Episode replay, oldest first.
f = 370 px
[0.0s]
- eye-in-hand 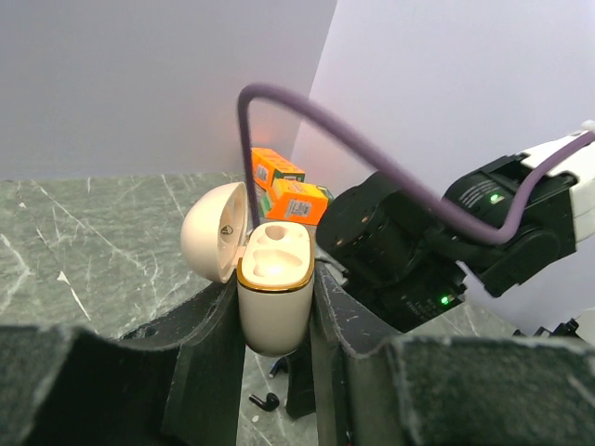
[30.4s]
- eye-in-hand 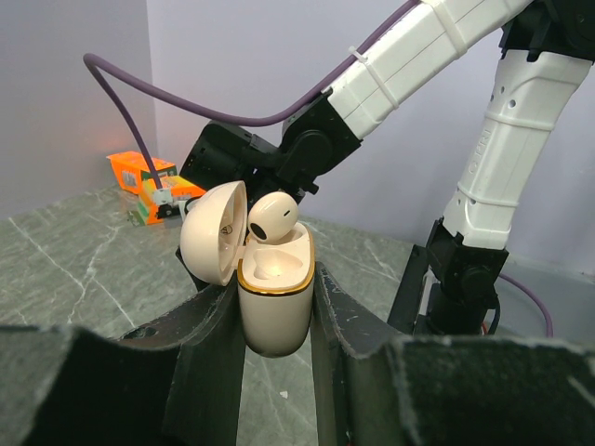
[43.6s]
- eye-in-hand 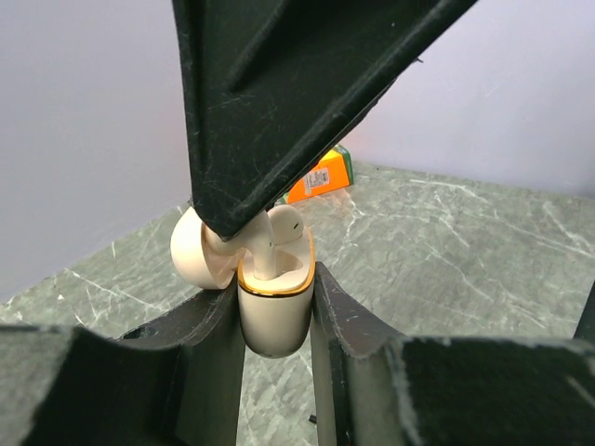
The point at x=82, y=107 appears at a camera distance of 24.1 inches.
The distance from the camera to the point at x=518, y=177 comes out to 25.0 inches.
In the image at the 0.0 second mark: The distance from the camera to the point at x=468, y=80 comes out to 27.3 inches.
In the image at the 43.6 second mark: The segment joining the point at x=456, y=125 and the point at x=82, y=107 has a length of 26.0 inches.
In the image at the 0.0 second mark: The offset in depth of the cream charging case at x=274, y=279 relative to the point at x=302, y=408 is -9.6 inches.
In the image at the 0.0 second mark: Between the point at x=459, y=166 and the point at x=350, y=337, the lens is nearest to the point at x=350, y=337.
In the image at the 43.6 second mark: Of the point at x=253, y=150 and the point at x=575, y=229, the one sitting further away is the point at x=575, y=229.
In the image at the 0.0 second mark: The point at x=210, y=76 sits 30.2 inches from the camera.
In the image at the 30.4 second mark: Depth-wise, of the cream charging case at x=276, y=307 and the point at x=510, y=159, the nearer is the cream charging case at x=276, y=307.
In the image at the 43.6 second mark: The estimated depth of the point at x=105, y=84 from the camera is 24.8 inches.
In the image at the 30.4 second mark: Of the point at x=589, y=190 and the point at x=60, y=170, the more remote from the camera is the point at x=60, y=170.
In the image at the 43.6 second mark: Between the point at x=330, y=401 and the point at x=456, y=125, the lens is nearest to the point at x=330, y=401.
